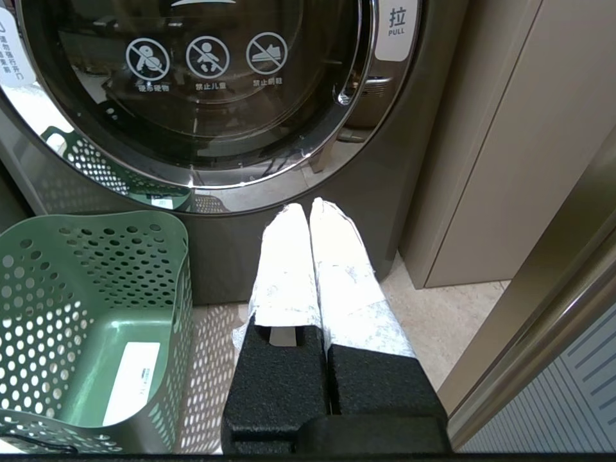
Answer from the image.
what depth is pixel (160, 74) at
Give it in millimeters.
approx. 496 mm
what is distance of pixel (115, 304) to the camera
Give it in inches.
approx. 31.6 in
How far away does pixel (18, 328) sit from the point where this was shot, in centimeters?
approx. 62.2 cm
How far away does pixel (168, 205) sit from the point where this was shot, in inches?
approx. 24.9 in
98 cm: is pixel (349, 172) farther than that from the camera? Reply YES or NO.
NO
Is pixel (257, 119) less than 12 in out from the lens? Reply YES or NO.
NO
